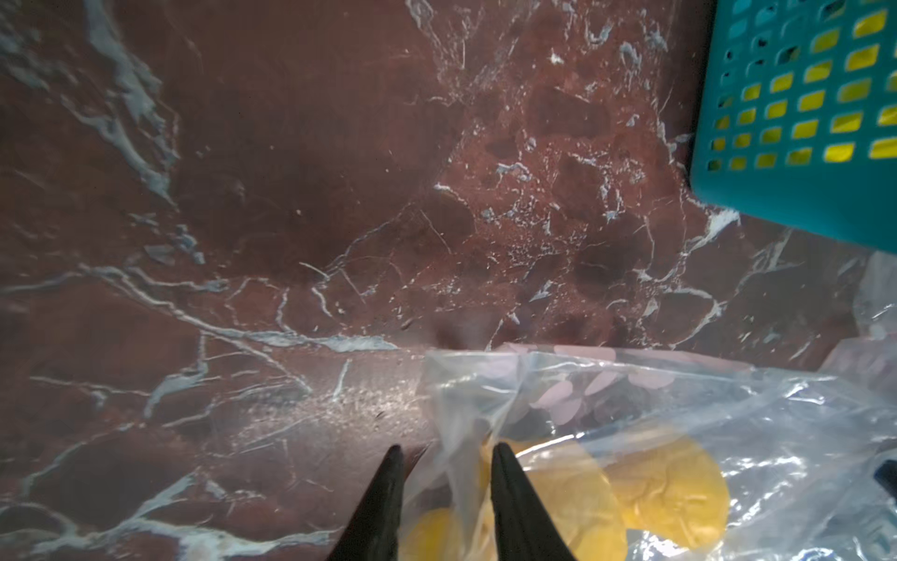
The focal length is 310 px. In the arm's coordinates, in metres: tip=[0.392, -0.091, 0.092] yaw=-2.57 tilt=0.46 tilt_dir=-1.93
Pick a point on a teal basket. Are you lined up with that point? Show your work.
Teal basket: at (795, 141)
Spot straight below the gripper: (396, 357)
Error right in the image ≈ 0.172 m
Error up in the image ≈ 0.096 m
Image right, in the arm's axes = (cos(yaw), sin(yaw)) = (cos(-2.57), sin(-2.57)) = (-0.841, -0.541)
Image up, in the arm's axes = (-sin(yaw), cos(yaw)) = (0.541, -0.841)
Move = error right × image right + error up × image up = 0.172 × (-0.841, -0.541) + 0.096 × (0.541, -0.841) = (-0.093, -0.174) m
Goal = tip + move = (0.392, -0.091) + (-0.093, -0.174) = (0.299, -0.265) m
Distance to move = √((-0.093)² + (-0.174)²) = 0.197 m
Lined up (within 0.02 m)? 0.197 ≥ 0.02, so no
